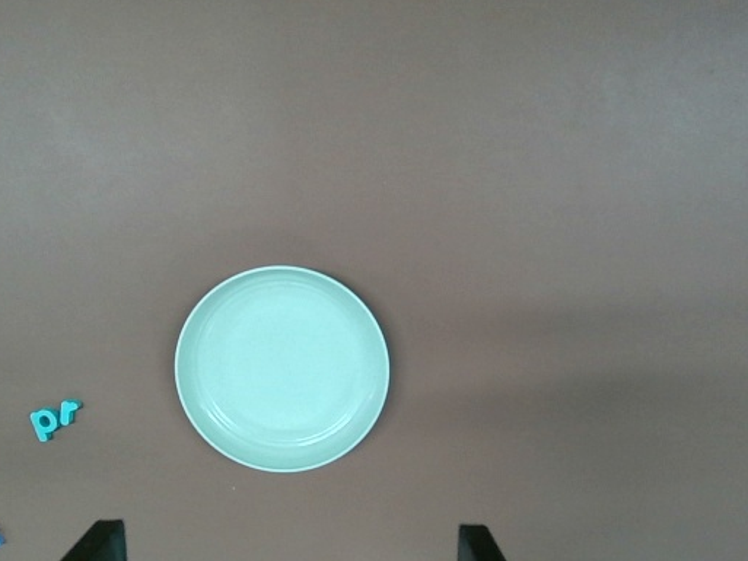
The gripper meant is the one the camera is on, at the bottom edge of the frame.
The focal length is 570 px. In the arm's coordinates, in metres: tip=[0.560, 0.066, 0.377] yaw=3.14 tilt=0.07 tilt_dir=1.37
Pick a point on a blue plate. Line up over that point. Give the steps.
Blue plate: at (280, 351)
Spot straight below the gripper: (324, 322)
Offset right in the image ≈ -0.043 m
Offset up in the image ≈ -0.028 m
Image right, in the arm's axes = (cos(yaw), sin(yaw)) = (cos(3.14), sin(3.14)) = (-1.000, 0.002)
Image up, in the arm's axes = (-sin(yaw), cos(yaw)) = (-0.002, -1.000)
Move = offset right * image right + offset up * image up = -0.043 * (-1.000, 0.002) + (-0.028) * (-0.002, -1.000) = (0.043, 0.028) m
Target = tip + move = (0.560, 0.066) + (0.043, 0.028) = (0.603, 0.094) m
Distance to move = sqrt(0.043^2 + 0.028^2) = 0.051 m
Already lined up (within 0.02 m)? 0.051 >= 0.02, so no
